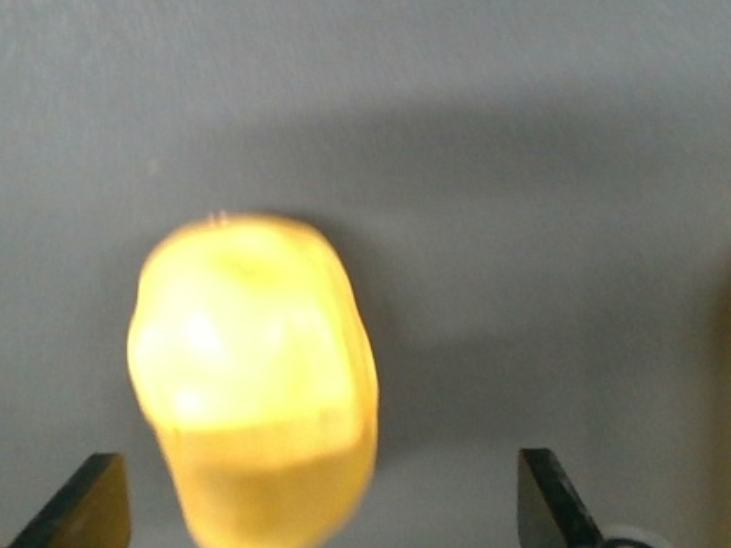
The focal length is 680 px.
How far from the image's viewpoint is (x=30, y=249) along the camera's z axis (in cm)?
19.7

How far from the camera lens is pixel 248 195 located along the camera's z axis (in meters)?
0.196

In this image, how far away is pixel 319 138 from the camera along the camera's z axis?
192 millimetres

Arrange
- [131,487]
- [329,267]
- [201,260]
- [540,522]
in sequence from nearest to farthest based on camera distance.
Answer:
[540,522], [201,260], [329,267], [131,487]

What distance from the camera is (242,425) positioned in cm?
16.4

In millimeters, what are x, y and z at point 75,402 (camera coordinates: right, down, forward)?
(-91, 40, 212)

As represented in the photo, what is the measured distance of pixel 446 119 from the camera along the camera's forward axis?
19.2 cm

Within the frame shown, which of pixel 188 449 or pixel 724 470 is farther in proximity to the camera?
pixel 724 470

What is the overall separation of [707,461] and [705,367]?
0.035 m

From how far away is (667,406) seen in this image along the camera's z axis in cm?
22.3

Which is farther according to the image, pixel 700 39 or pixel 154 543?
pixel 154 543

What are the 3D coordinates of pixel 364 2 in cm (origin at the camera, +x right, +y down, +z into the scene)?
(0.0, -7.5, 18.2)

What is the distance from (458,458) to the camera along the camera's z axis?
225mm

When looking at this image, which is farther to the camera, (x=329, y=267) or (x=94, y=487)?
(x=329, y=267)

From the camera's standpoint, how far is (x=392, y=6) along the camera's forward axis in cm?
18.3

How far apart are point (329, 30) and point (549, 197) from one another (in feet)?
0.264

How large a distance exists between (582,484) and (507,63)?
141 mm

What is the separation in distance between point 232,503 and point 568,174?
13.0 cm

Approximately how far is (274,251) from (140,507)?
0.372ft

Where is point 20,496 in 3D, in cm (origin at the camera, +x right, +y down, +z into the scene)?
(-11.2, 7.2, 22.1)

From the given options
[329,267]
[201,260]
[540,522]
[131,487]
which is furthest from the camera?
[131,487]

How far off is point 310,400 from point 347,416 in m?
0.012

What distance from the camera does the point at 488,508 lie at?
9.11 inches
